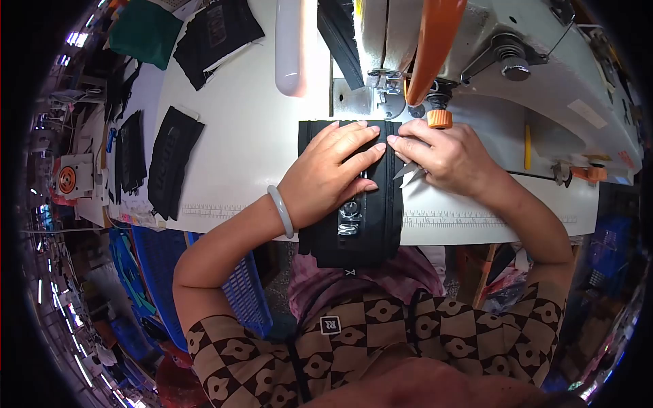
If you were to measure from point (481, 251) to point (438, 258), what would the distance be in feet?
0.76

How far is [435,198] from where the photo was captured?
0.26m

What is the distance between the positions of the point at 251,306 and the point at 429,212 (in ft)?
2.37

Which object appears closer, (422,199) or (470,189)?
(470,189)

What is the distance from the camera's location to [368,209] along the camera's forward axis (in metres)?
0.27

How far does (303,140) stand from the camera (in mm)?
269

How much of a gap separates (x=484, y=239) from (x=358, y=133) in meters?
0.23

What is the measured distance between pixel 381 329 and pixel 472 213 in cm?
21.0

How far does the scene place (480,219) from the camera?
0.850ft

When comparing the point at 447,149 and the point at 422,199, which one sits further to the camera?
the point at 422,199

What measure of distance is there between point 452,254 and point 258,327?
1016 mm

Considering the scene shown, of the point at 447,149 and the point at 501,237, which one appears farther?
the point at 501,237

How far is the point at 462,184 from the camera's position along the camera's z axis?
204mm

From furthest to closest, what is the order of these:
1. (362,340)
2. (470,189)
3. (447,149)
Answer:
(362,340), (470,189), (447,149)

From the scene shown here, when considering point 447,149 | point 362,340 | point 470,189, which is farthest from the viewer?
point 362,340

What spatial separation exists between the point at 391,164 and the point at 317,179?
0.10 meters

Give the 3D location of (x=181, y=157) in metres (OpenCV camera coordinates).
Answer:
(-0.270, -0.084, 0.281)

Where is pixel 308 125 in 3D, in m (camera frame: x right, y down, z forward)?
(-0.038, -0.107, 0.263)

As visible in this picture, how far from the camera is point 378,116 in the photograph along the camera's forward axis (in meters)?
0.25

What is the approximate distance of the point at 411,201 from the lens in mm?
268

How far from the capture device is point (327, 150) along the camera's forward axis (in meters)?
0.23

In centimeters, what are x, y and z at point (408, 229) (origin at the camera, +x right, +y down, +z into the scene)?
(9.6, 3.1, 27.3)

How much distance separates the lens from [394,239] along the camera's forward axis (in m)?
0.27
